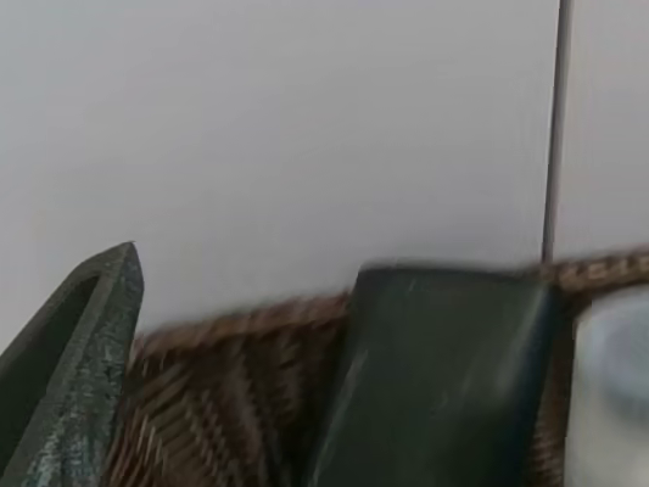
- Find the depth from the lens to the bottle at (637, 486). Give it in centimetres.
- I'd estimate 18 centimetres.
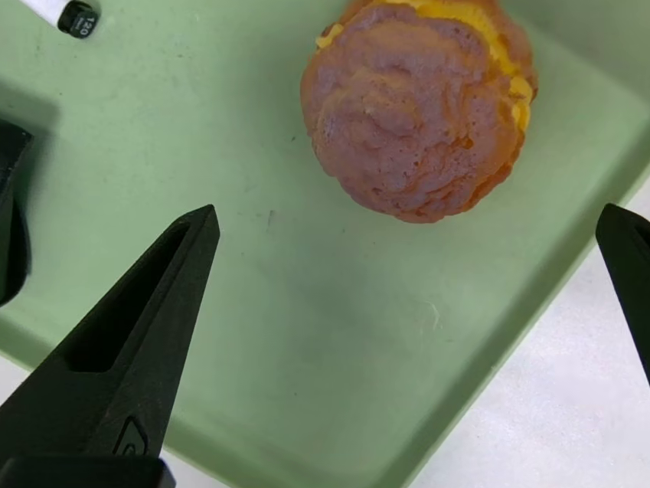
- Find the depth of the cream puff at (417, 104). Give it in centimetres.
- I'd estimate 13 centimetres.
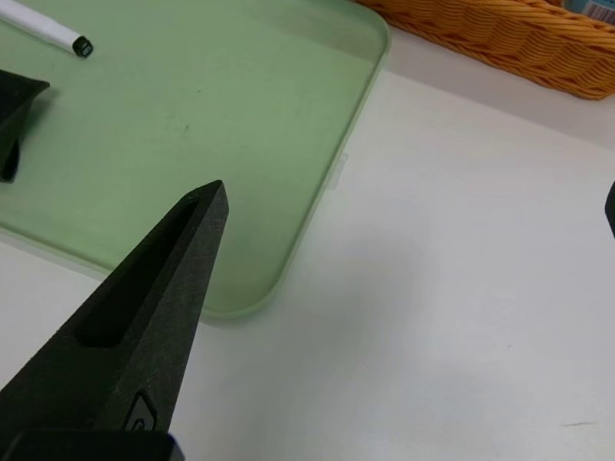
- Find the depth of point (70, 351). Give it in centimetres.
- I'd estimate 8 centimetres.
